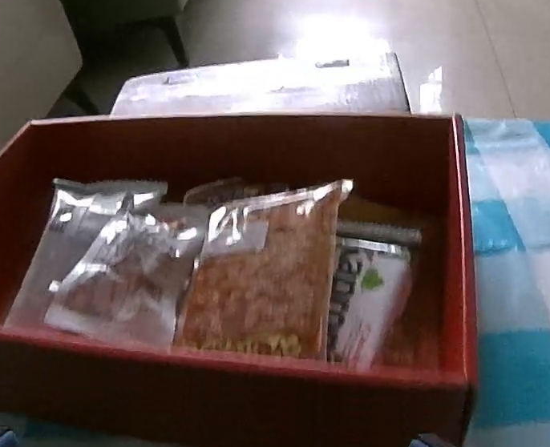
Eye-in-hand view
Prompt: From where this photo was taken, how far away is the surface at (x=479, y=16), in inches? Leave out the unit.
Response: 45.3

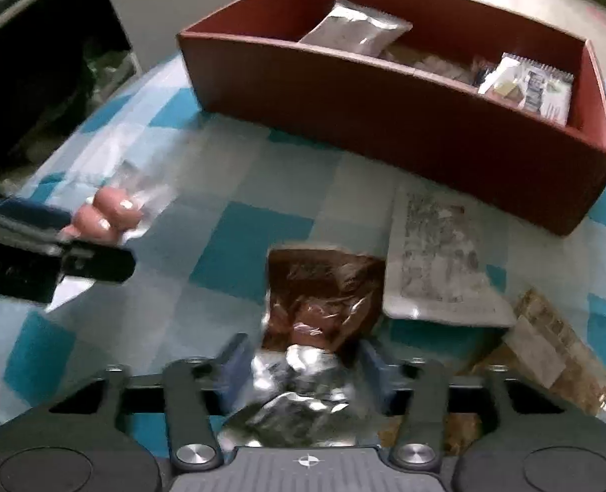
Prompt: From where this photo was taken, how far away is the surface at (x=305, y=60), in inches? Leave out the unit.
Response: 7.5

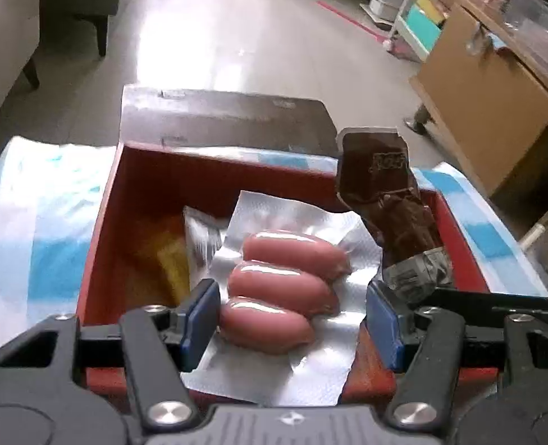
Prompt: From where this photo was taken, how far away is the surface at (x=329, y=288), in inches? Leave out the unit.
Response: 5.9

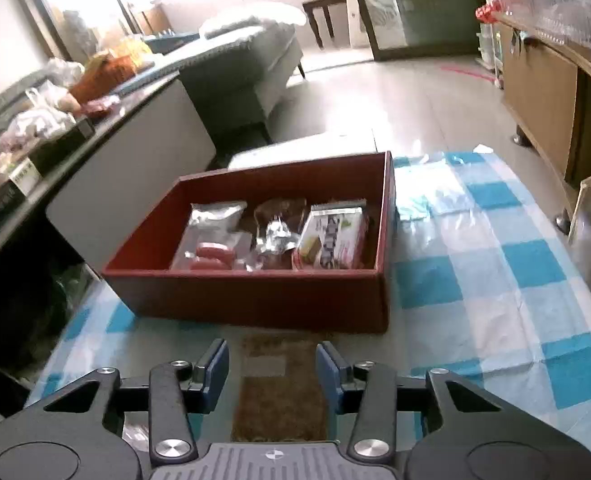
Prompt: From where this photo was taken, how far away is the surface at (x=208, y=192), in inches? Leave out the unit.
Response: 16.9

